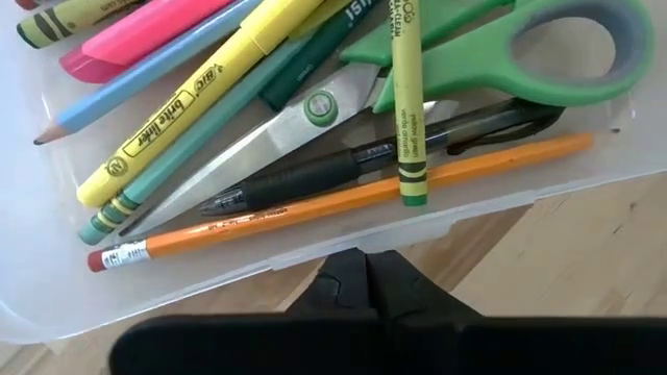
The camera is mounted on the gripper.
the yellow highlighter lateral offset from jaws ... Left 2.1 inches
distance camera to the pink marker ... 4.1 inches
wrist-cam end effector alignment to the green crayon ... Right 0.4 inches; up 1.8 inches
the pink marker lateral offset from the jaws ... Left 2.8 inches
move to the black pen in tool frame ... Left 0.3 inches; up 1.0 inches; forward 0.3 inches
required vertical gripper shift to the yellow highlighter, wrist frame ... Up 1.8 inches
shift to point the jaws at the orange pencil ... Left 0.3 inches; up 0.5 inches
